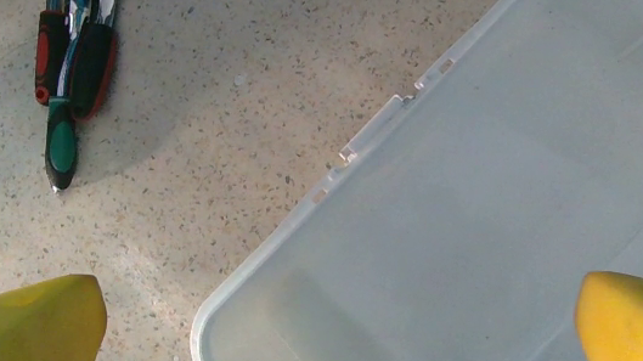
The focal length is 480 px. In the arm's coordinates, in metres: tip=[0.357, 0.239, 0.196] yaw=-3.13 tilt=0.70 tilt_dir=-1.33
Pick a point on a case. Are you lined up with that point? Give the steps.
Case: at (512, 191)
Going straight down, the gripper lands at: (397, 251)
Error right in the image ≈ 0.063 m
Error up in the image ≈ 0.032 m
Image right, in the arm's axes = (cos(yaw), sin(yaw)) = (cos(-3.13), sin(-3.13)) = (-1.000, -0.012)
Image up, in the arm's axes = (-sin(yaw), cos(yaw)) = (0.012, -1.000)
Move = error right × image right + error up × image up = 0.063 × (-1.000, -0.012) + 0.032 × (0.012, -1.000) = (-0.063, -0.033) m
Goal = tip + move = (0.357, 0.239) + (-0.063, -0.033) = (0.294, 0.206) m
Length of the move = √((-0.063)² + (-0.033)²) = 0.071 m
Lined up (within 0.02 m)? 0.071 ≥ 0.02, so no
